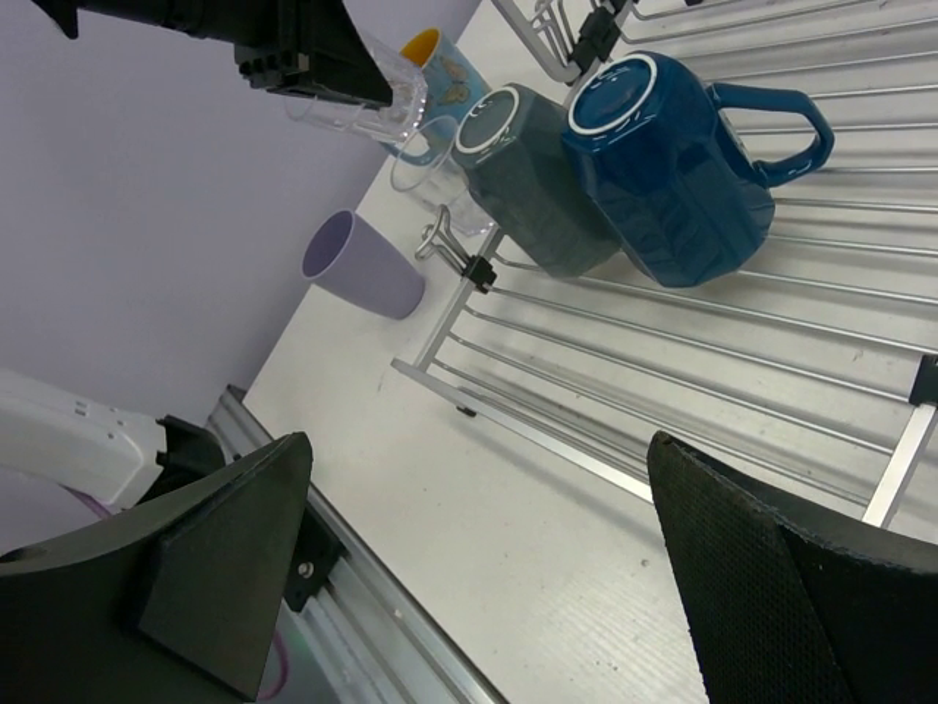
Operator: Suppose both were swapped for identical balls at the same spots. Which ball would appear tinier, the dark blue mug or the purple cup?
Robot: The purple cup.
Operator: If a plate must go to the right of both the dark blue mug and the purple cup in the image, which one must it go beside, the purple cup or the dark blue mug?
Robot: The dark blue mug.
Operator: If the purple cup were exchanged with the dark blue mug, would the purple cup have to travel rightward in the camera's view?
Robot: Yes.
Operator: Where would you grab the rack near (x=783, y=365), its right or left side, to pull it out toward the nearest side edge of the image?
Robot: Right.
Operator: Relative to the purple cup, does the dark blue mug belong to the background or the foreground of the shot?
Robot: The foreground.
